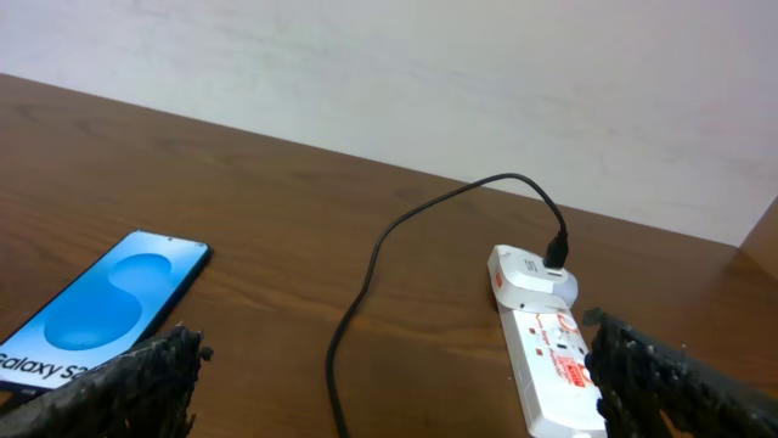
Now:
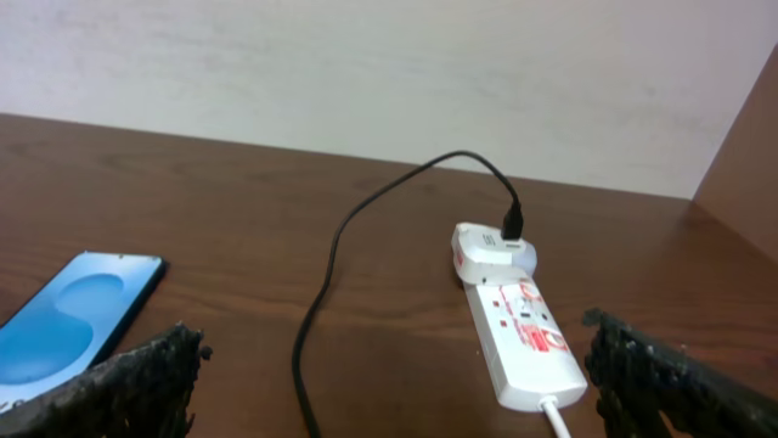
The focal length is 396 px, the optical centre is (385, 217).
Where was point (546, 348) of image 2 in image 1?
[582, 383]
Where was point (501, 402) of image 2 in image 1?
[532, 432]
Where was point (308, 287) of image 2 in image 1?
[344, 291]
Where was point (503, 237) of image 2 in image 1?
[545, 265]
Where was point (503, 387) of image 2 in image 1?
[536, 417]
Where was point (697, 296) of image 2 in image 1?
[741, 349]
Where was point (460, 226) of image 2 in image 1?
[499, 248]
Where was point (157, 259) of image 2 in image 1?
[203, 246]
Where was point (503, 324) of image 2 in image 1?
[539, 353]
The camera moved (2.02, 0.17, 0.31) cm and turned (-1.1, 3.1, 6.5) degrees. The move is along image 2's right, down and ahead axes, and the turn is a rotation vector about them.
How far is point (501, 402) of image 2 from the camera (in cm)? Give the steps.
In image 1: (532, 432)
Lens distortion: small
Without the rotation = (532, 432) rotated by (1.1, -3.1, -6.5) degrees = (529, 402)
Parallax in x = 529 − 501 = 28 px
Pixels from centre = 529 − 385 = 144 px
Depth = (focal length × move right − pixels from centre × move ahead) ÷ parallax = (396 × 2.02 − 144 × 0.31) ÷ 28 = (799.92 − 44.64) ÷ 28 = 755.28 ÷ 28 = 27.0 cm
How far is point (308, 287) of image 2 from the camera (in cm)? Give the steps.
In image 1: (344, 291)
Lens distortion: small
Without the rotation = (344, 291) rotated by (1.1, -3.1, -6.5) degrees = (331, 289)
Parallax in x = 331 − 308 = 23 px
Pixels from centre = 331 − 385 = -54 px
Depth = (focal length × move right − pixels from centre × move ahead) ÷ parallax = (396 × 2.02 − (-54) × 0.31) ÷ 23 = (799.92 − (-16.74)) ÷ 23 = 816.66 ÷ 23 = 35.5 cm
